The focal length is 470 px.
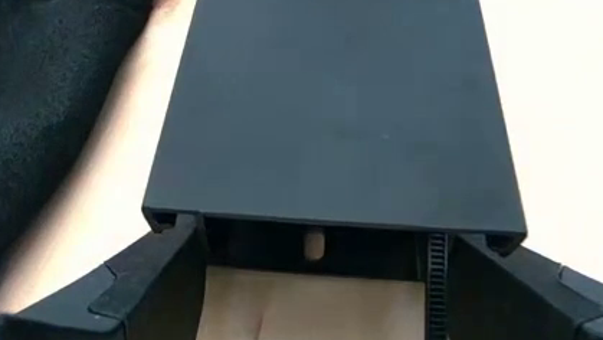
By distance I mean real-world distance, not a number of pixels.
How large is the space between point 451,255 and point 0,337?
0.08m

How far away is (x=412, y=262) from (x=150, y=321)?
7.1 centimetres

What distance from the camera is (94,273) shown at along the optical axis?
0.231 feet

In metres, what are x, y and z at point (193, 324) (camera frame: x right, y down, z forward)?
(-0.021, 0.030, 0.091)

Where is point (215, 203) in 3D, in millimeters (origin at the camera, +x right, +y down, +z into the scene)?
(-15, 6, 81)

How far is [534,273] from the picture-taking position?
7.5 cm

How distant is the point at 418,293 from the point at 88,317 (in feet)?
0.28

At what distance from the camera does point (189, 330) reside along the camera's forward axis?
88 mm

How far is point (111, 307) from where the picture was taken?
6.0 centimetres

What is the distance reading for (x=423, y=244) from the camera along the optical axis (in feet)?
0.35

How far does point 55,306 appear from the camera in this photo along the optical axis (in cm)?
6.0

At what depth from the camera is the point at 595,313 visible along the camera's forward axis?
6.3cm

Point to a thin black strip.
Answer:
(436, 306)

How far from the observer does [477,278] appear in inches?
3.31
